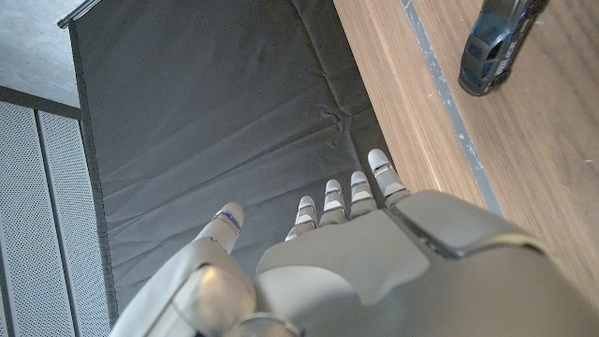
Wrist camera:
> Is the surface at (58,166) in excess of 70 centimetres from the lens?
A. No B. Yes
B
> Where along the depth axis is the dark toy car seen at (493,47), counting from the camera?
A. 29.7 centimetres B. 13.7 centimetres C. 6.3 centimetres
B
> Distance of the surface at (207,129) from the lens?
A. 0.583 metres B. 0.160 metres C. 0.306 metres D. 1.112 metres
A
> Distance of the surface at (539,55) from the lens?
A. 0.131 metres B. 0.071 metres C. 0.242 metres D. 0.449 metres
A
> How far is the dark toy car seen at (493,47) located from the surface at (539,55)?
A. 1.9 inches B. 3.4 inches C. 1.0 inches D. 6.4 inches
C
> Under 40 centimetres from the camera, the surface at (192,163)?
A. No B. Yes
A
